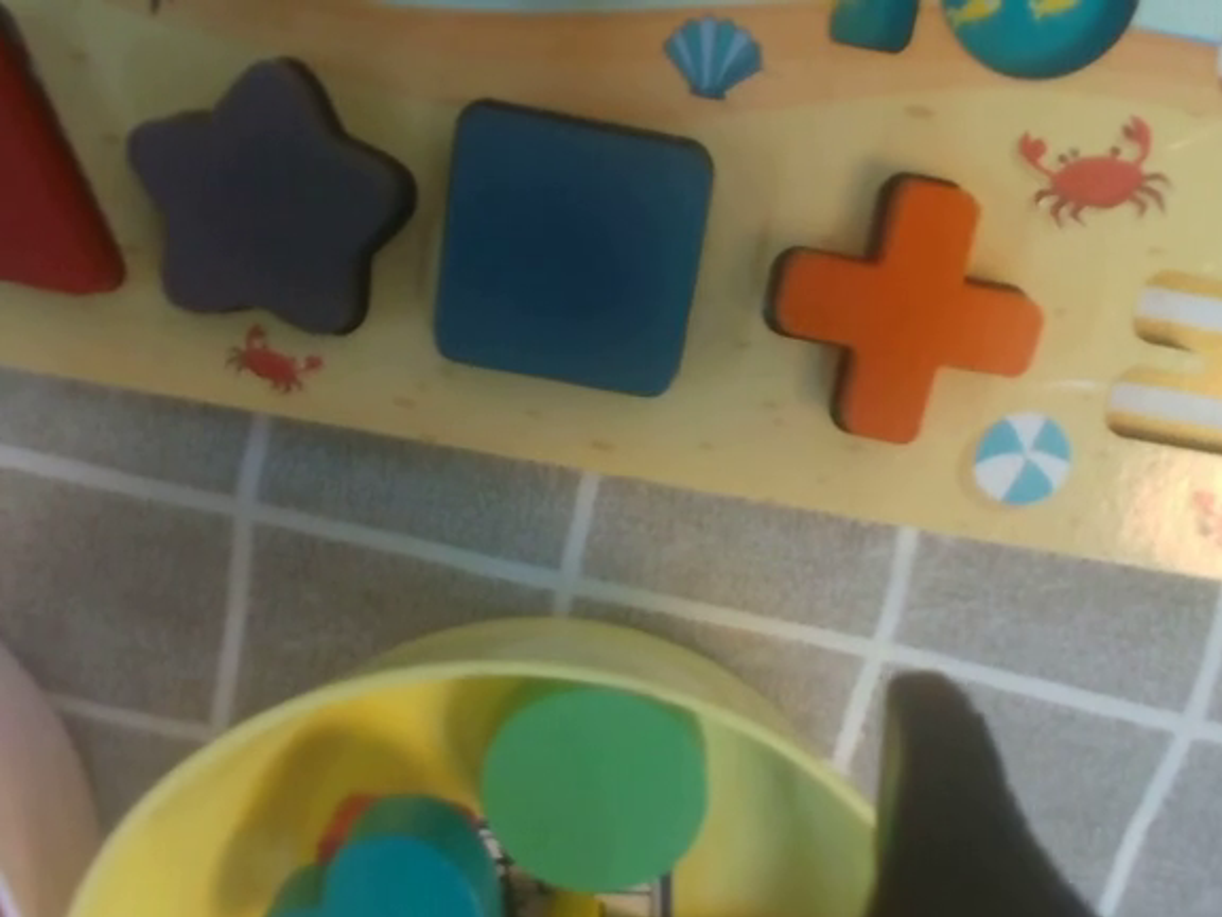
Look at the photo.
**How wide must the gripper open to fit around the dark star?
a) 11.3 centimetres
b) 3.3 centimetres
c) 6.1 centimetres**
b

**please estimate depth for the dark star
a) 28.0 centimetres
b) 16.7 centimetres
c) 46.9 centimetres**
b

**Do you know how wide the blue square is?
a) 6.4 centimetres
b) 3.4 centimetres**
b

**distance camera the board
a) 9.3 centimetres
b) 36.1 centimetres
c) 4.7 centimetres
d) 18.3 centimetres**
d

